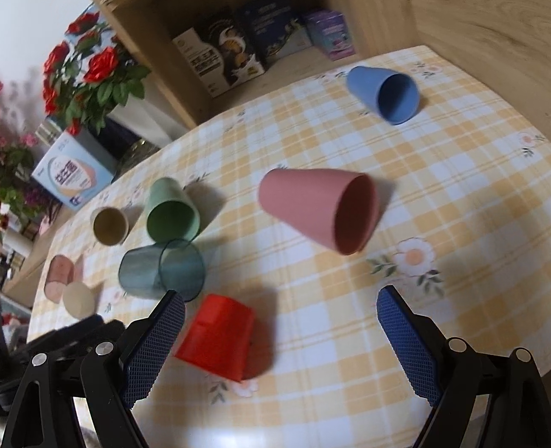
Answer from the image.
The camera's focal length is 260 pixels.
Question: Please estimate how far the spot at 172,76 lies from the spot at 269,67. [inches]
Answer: 11.8 inches

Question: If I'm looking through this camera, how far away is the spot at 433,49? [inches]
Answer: 14.7 inches

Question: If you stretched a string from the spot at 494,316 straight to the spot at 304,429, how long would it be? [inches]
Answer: 7.1 inches

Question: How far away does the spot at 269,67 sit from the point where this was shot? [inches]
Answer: 26.0 inches

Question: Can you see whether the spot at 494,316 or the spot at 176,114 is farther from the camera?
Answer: The spot at 176,114

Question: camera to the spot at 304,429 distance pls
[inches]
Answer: 6.5 inches

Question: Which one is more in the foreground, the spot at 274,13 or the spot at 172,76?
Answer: The spot at 172,76

